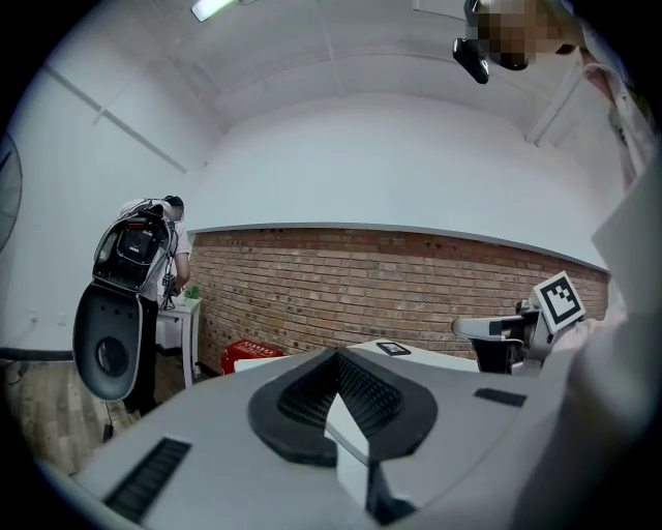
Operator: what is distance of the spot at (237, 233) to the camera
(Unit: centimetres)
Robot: 130.5 centimetres
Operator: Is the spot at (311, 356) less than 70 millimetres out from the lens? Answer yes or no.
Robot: No
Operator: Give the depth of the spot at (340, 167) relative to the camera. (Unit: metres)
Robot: 1.021 metres
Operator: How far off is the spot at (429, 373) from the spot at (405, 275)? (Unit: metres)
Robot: 0.953 metres
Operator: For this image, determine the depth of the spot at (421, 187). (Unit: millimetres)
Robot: 866 millimetres
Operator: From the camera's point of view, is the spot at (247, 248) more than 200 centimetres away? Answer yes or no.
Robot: No
